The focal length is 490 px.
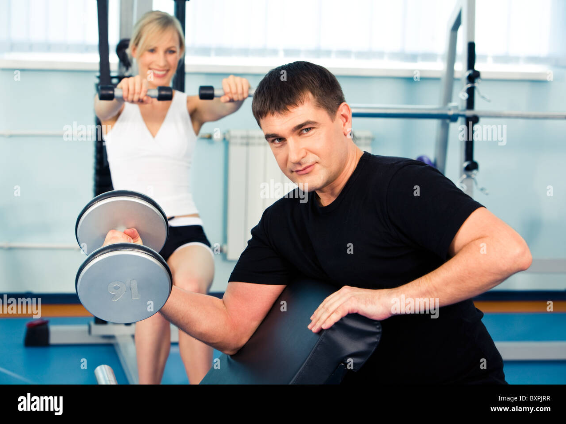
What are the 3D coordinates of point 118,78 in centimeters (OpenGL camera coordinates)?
(-72, 59, -216)

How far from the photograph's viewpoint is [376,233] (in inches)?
41.5

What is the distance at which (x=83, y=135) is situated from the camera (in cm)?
311

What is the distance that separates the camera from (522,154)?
3.42 metres

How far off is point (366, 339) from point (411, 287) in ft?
0.55

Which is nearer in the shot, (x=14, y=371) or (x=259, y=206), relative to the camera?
(x=14, y=371)

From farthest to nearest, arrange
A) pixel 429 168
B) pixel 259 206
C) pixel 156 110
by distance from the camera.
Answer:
1. pixel 259 206
2. pixel 156 110
3. pixel 429 168

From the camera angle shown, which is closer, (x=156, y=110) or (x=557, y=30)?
(x=156, y=110)

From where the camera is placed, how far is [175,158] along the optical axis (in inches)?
75.3

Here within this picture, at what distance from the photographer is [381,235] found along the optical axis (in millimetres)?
1052

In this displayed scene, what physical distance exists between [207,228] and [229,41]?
1.25 metres

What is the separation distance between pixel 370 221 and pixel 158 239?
49 centimetres

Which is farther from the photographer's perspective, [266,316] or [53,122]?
[53,122]

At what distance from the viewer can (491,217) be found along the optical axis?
924 mm

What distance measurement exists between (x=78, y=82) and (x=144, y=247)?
2.70 m

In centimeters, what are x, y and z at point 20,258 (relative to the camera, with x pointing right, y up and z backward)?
(-168, -30, -315)

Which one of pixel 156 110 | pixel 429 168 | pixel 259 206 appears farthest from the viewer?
pixel 259 206

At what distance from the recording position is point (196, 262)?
1.70 meters

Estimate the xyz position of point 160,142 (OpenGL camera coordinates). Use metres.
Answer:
(-0.47, 0.27, -1.89)

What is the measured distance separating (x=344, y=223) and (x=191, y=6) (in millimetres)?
2621

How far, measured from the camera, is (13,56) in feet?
10.3

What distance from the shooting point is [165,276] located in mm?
869

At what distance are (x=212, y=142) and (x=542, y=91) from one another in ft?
7.62
